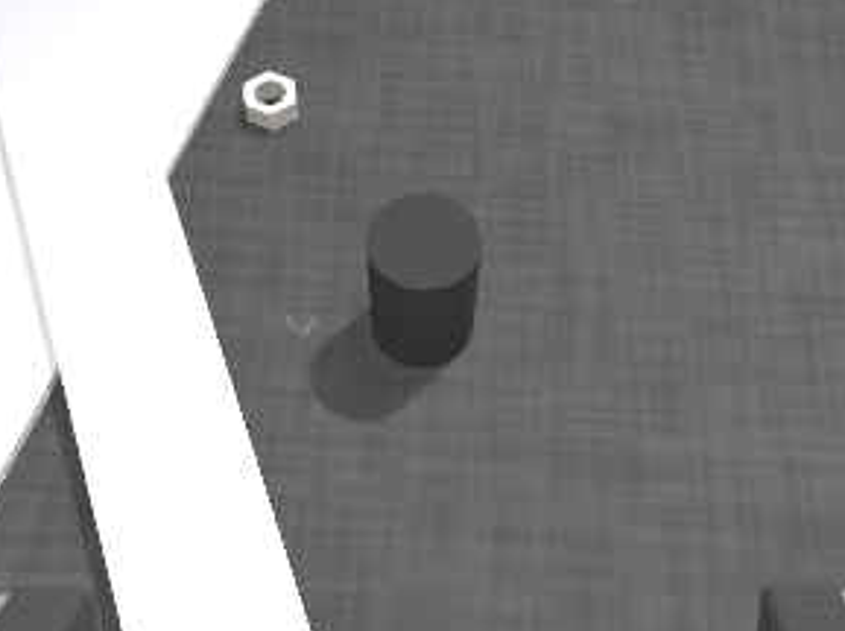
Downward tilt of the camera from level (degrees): 60
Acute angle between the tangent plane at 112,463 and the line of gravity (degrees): 90
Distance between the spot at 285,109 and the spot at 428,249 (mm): 59
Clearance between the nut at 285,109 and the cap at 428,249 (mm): 43
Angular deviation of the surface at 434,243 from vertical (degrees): 90
